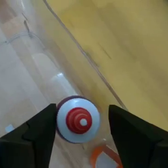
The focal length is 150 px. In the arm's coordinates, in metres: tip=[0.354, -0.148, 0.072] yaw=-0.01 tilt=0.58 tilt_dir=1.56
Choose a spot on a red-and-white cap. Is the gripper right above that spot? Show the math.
Red-and-white cap: at (78, 119)
Spot straight below the gripper: (83, 110)
Offset right in the image: about -0.006 m
Offset up in the image: about -0.006 m
Image right, in the arm's axes = (cos(yaw), sin(yaw)) = (cos(-0.01), sin(-0.01)) = (1.000, -0.010)
Image up, in the arm's axes = (-sin(yaw), cos(yaw)) = (0.010, 1.000)
Move = offset right * image right + offset up * image up = -0.006 * (1.000, -0.010) + (-0.006) * (0.010, 1.000) = (-0.006, -0.006) m
New position = tip + move = (0.354, -0.148) + (-0.006, -0.006) = (0.348, -0.154) m
Length of the move = sqrt((-0.006)^2 + (-0.006)^2) = 0.008 m
Lined up (within 0.02 m)? 0.008 < 0.02, so yes
